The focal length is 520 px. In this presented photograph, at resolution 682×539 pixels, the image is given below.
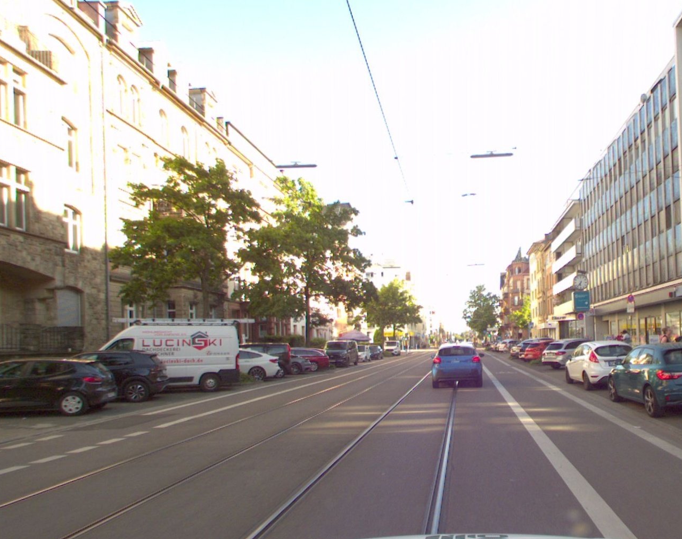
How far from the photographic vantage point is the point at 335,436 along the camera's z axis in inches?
335

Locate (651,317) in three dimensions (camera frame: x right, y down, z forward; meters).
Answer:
(21.38, 3.02, 31.88)

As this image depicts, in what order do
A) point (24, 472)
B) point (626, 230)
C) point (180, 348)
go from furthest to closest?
point (626, 230), point (180, 348), point (24, 472)

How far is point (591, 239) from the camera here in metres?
45.3

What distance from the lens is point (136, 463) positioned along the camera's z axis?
753 cm

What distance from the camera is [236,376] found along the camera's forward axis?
2021cm

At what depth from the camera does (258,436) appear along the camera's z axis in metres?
9.17

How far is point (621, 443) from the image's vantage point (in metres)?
6.48

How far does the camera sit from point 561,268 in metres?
59.3

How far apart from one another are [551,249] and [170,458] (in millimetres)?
62856

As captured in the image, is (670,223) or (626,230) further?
(626,230)

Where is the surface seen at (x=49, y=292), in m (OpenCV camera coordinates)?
(-11.29, 1.13, 24.20)

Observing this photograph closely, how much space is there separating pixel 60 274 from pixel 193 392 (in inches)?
329

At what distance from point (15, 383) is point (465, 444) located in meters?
12.0

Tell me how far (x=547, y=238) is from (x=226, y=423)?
228 feet

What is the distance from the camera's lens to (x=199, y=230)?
2034 centimetres

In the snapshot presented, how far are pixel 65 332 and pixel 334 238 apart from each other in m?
15.9

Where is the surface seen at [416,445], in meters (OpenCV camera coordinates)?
(1.08, 2.47, 7.11)

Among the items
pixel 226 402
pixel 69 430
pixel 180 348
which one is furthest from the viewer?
pixel 180 348

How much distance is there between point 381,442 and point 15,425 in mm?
9317

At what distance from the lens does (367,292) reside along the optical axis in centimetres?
3524

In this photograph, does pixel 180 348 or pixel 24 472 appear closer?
pixel 24 472

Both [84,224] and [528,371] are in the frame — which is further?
[84,224]
